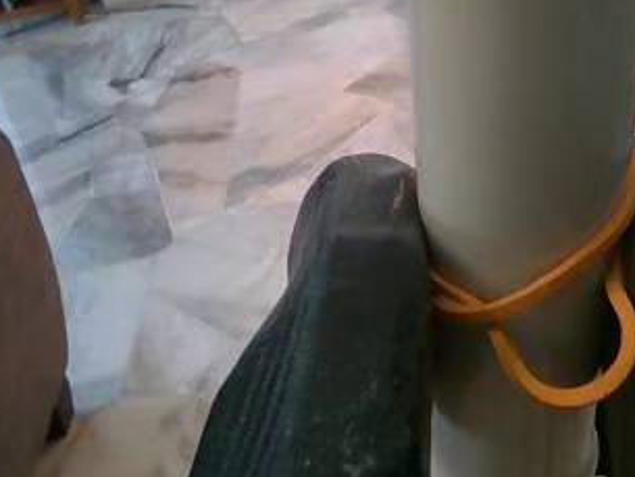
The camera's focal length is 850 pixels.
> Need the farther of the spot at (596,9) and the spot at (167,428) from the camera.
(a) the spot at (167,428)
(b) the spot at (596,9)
a
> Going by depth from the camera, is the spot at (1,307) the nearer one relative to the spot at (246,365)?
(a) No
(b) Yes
a
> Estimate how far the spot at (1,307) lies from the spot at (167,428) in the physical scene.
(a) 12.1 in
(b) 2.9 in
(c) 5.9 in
a
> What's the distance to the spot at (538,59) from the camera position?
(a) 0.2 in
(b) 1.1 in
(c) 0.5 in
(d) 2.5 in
d
